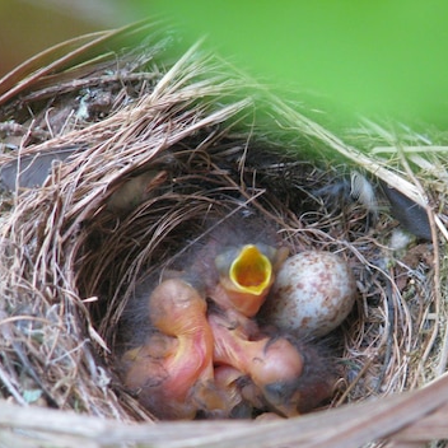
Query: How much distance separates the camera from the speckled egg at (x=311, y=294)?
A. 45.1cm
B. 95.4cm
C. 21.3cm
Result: C
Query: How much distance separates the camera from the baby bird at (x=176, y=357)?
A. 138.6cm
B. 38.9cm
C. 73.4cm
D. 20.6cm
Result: D
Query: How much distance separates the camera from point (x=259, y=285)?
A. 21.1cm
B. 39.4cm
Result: A
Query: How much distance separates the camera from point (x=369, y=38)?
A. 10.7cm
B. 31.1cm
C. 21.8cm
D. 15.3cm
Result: A
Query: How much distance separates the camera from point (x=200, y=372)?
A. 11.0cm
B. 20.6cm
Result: B
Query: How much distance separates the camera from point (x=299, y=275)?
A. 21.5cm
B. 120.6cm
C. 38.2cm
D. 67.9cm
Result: A
